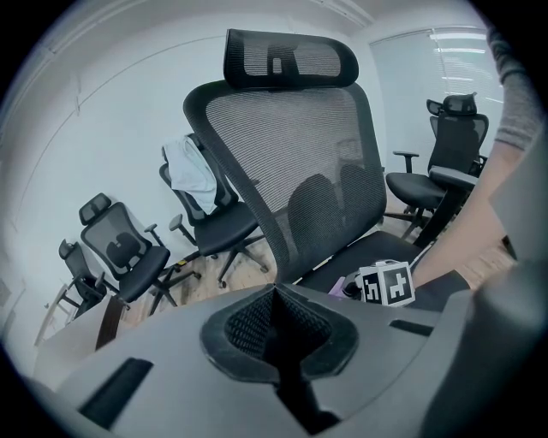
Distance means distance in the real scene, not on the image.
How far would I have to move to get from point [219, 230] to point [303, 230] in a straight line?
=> 702 millimeters.
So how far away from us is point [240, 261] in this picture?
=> 1162 millimeters.
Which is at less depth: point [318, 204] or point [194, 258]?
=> Point [318, 204].
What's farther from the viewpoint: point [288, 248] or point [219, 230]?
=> Point [219, 230].
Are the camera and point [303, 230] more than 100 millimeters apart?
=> Yes.
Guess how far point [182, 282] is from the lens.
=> 1088 millimeters.
